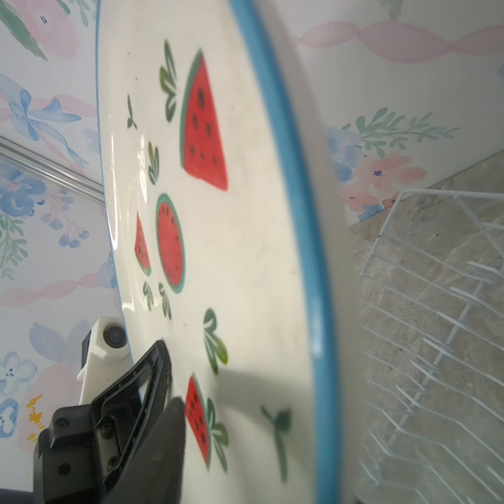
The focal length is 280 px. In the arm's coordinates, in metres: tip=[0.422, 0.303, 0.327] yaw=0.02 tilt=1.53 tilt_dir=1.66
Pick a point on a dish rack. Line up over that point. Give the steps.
Dish rack: pixel (501, 289)
Spot straight below the gripper: (241, 418)
Offset right in the image ≈ 0.068 m
Offset up in the image ≈ 0.180 m
Image right, in the arm's axes = (cos(yaw), sin(yaw)) = (cos(0.02), sin(0.02)) = (1.000, 0.020)
Image up, in the arm's axes = (-sin(yaw), cos(yaw)) = (-0.020, 1.000)
Move = offset right × image right + offset up × image up = 0.068 × (1.000, 0.020) + 0.180 × (-0.020, 1.000) = (0.064, 0.181) m
New position = tip + move = (0.422, 0.303) + (0.064, 0.181) = (0.486, 0.484) m
Distance to move = √(0.064² + 0.181²) = 0.192 m
Lined up before the move (within 0.02 m)? 0.192 ≥ 0.02, so no
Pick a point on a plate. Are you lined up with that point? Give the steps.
Plate: pixel (179, 132)
Spot straight below the gripper: (241, 418)
Offset right in the image ≈ 0.057 m (measured in the arm's xy plane; from this camera angle, the point appears left of the landing spot)
Offset up in the image ≈ 0.048 m
Image right, in the arm's axes = (cos(yaw), sin(yaw)) = (cos(0.02), sin(0.02)) = (1.000, 0.020)
Image up, in the arm's axes = (-sin(yaw), cos(yaw)) = (-0.020, 1.000)
Move = offset right × image right + offset up × image up = 0.057 × (1.000, 0.020) + 0.048 × (-0.020, 1.000) = (0.056, 0.049) m
New position = tip + move = (0.422, 0.303) + (0.056, 0.049) = (0.478, 0.352) m
Distance to move = √(0.056² + 0.049²) = 0.074 m
Lined up (within 0.02 m)? 0.074 ≥ 0.02, so no
